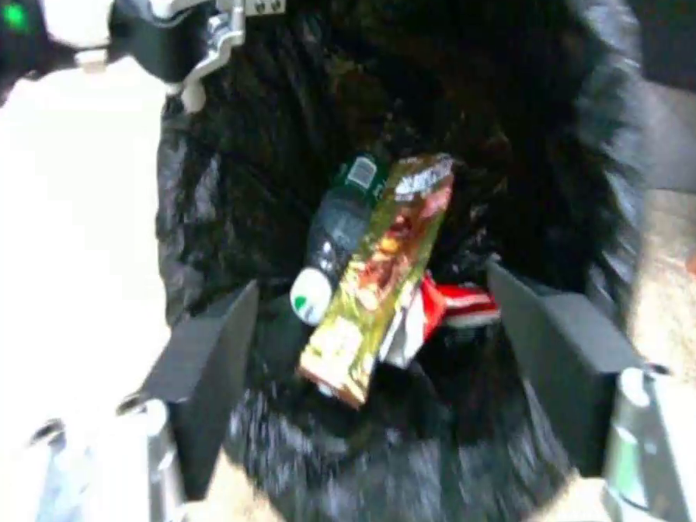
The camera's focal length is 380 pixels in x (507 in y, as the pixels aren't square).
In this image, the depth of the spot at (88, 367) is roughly 16 inches.
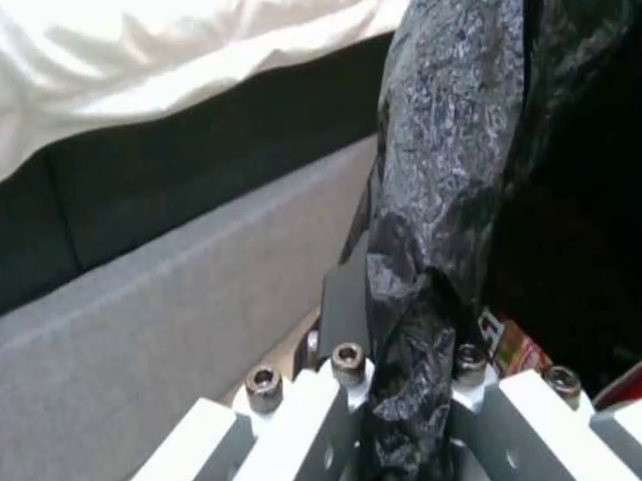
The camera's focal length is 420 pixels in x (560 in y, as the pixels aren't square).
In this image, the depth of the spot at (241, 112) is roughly 20 inches.
